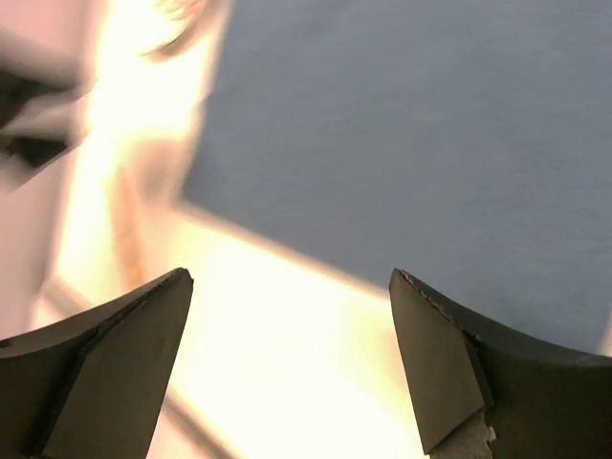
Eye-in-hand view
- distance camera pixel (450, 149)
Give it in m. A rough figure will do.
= 0.31
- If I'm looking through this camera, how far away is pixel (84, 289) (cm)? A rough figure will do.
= 66
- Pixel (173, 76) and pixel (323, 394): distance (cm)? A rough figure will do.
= 47
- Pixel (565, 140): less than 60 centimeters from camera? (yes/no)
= Yes.
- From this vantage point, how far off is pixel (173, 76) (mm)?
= 534
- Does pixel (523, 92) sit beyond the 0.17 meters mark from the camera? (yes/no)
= Yes.
